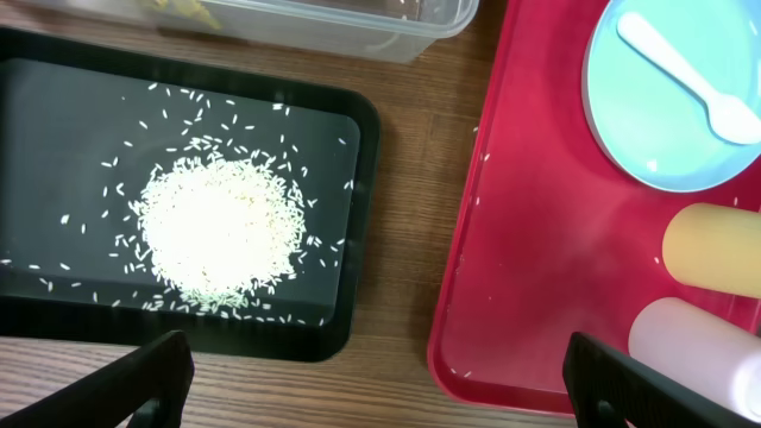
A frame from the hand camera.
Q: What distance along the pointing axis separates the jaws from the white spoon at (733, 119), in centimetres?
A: 25.7
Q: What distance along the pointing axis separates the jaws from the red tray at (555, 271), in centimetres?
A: 20.3
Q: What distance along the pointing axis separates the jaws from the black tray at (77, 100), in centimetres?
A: 19.9
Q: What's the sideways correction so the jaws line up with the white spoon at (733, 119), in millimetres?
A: 299 to the right
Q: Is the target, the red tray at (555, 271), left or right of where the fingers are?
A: right
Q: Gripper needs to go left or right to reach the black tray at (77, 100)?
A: left
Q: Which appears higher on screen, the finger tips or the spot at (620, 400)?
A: the finger tips
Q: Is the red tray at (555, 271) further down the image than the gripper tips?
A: no
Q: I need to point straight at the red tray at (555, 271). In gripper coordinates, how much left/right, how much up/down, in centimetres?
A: 14.9 to the right and 11.5 down
